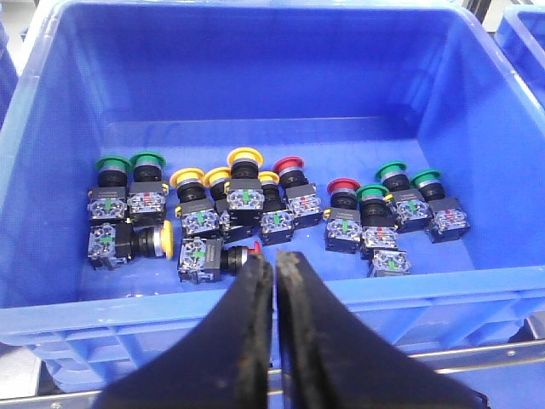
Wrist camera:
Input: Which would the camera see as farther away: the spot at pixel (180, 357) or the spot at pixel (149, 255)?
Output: The farther one is the spot at pixel (149, 255).
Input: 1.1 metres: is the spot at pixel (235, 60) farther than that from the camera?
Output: No.
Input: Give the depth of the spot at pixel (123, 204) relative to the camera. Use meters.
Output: The camera is 0.416 metres from the spot at pixel (123, 204).
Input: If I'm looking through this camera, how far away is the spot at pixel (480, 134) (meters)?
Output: About 0.427 metres from the camera.
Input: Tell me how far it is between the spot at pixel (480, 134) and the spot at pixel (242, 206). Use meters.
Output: I'd say 0.252 metres.
